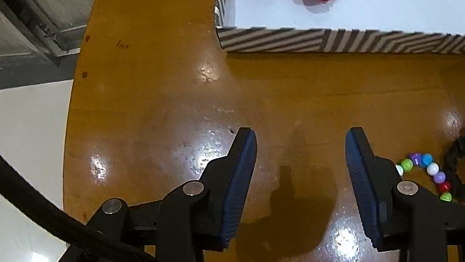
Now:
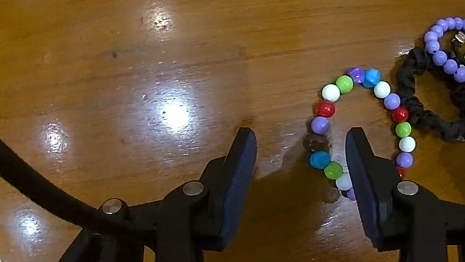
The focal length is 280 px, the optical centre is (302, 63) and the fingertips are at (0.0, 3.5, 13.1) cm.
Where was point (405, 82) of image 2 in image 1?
[450, 163]
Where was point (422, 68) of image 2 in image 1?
[463, 153]
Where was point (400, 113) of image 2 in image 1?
[444, 186]
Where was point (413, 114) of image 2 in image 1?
[454, 187]
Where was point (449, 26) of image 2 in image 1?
out of view
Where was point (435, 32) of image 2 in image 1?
out of view
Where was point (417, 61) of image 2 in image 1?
[459, 148]
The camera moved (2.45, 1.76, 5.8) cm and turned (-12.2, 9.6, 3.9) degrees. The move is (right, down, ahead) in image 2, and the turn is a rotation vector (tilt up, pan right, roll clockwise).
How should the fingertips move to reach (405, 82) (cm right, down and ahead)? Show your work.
In image 1: (450, 163)
Lens distortion: too large to triangulate
Depth ~ 15.6 cm
Right of the camera ~ 6.0 cm
Down from the camera ~ 1.1 cm
Offset = (right, down, depth) - fingertips = (6.0, 1.1, 15.6) - (0.0, 3.5, 13.1) = (6.0, -2.4, 2.5) cm
Between the fingers? no
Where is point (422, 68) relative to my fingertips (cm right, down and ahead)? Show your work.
In image 1: (463, 153)
Lens distortion: too large to triangulate
Depth ~ 16.3 cm
Right of the camera ~ 7.5 cm
Down from the camera ~ 0.3 cm
Offset = (right, down, depth) - fingertips = (7.5, 0.3, 16.3) - (0.0, 3.5, 13.1) = (7.5, -3.2, 3.2) cm
Between the fingers? no
